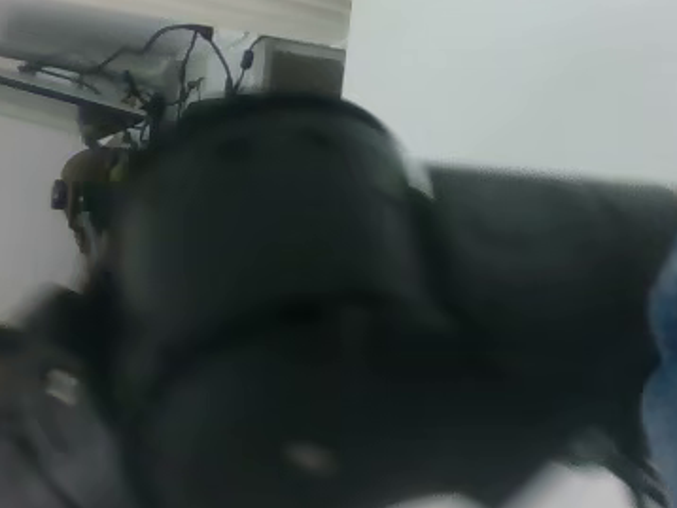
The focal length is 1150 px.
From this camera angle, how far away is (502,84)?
67.3 centimetres

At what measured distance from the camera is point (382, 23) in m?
0.873

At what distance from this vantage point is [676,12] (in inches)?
20.13

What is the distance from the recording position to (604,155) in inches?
22.16

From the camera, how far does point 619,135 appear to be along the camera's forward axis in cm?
55.0

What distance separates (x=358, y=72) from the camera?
3.019ft

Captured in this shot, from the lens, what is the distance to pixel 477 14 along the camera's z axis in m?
0.712

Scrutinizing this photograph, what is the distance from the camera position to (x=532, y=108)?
635mm
